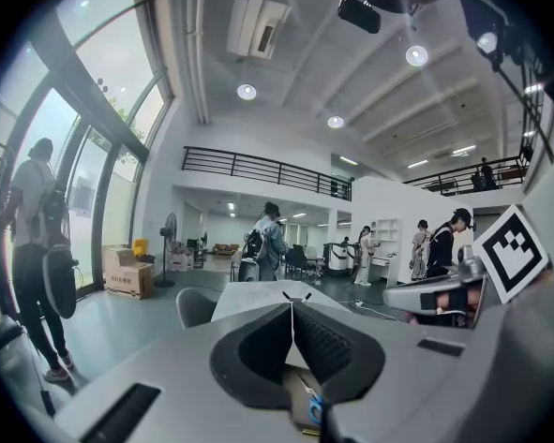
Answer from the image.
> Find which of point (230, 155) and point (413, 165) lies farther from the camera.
Point (413, 165)
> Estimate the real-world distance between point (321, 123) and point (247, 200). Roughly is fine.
4.3 meters
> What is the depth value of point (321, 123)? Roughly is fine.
4.9 meters
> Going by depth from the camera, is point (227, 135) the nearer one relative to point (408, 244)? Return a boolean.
False
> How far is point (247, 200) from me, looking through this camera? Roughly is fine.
4.9 meters
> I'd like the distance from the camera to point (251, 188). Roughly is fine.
4.0 meters
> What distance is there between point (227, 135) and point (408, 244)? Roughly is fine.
6.2 meters
